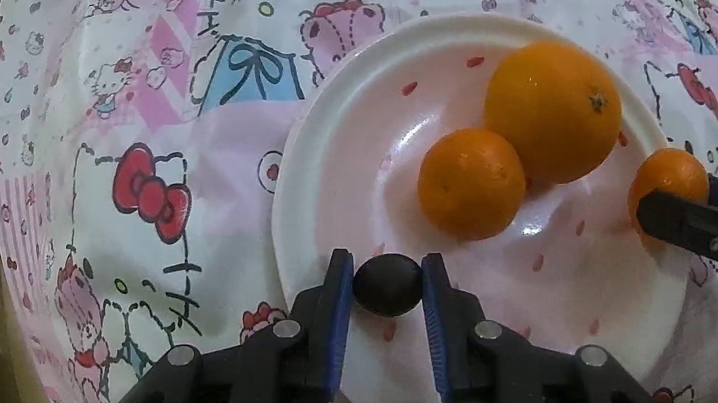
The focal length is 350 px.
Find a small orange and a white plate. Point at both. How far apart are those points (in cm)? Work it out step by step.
Small orange: pixel (469, 184), depth ≈ 12.3 cm
White plate: pixel (326, 127), depth ≈ 14.0 cm
Offset in the image plane ≈ 5.8 cm
Depth offset = 14.0 - 12.3 = 1.7 cm
Total distance = sqrt(offset in the image plane^2 + depth offset^2) = sqrt(5.8^2 + 1.7^2) = 6.0 cm
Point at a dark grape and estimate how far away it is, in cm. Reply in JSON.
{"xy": [386, 284], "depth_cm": 11.3}
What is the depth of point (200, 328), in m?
0.122
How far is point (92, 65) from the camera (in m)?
0.138
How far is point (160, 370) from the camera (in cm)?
5.9
